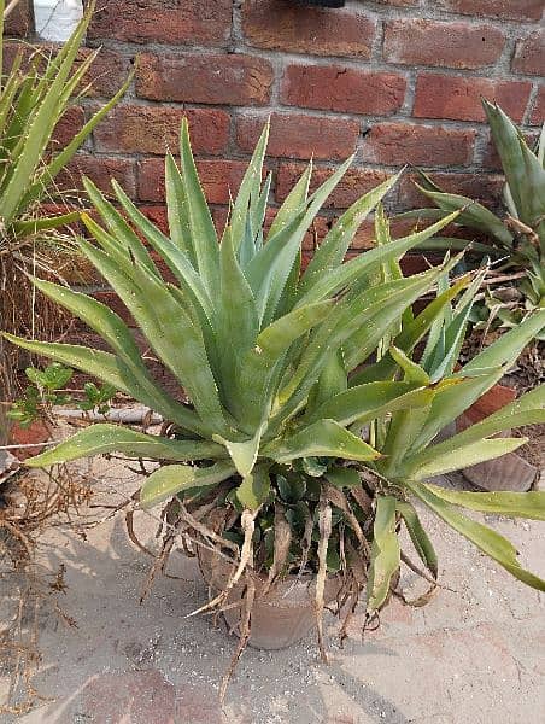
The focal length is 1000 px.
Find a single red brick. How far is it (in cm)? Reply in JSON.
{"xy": [160, 129], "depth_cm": 170.1}
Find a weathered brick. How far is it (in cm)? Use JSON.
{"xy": [205, 79], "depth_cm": 166.7}
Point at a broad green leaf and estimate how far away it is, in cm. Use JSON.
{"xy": [124, 445], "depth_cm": 119.5}
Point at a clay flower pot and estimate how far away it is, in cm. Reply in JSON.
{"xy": [270, 606], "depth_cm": 134.7}
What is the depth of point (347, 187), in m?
1.83
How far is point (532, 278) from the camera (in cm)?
172.0
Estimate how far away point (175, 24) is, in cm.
162.2
